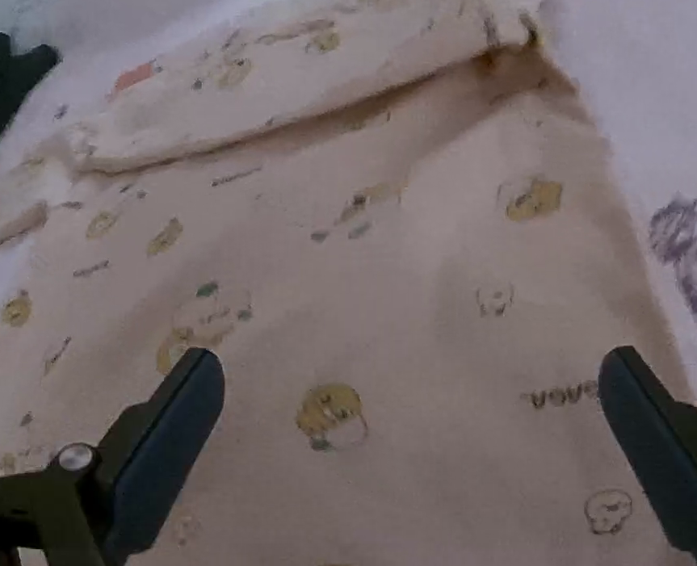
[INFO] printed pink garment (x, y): (x=336, y=272)
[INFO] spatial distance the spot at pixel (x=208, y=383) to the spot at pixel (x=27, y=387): 15.9 cm
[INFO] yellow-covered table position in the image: yellow-covered table not visible
